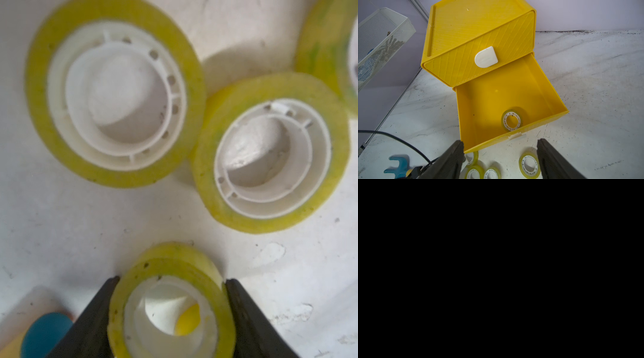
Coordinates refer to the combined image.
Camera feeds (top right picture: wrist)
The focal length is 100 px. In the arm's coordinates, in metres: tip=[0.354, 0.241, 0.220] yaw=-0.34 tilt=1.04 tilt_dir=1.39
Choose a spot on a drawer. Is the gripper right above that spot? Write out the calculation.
Drawer: pixel (486, 107)
Spot straight below the gripper: (519, 151)
Error right in the picture: about -0.066 m
Error up in the picture: about 0.085 m
Picture right, in the arm's axes = (cos(yaw), sin(yaw)) = (cos(-0.34), sin(-0.34)) = (0.943, -0.333)
Picture up, in the arm's axes = (-sin(yaw), cos(yaw)) = (0.333, 0.943)
Move = error right * picture right + error up * picture up = -0.066 * (0.943, -0.333) + 0.085 * (0.333, 0.943) = (-0.034, 0.102) m
Goal = tip + move = (0.354, 0.241) + (-0.034, 0.102) = (0.320, 0.343) m
Distance to move = sqrt((-0.034)^2 + 0.102^2) = 0.108 m
Lined up (within 0.02 m)? 0.108 >= 0.02, so no
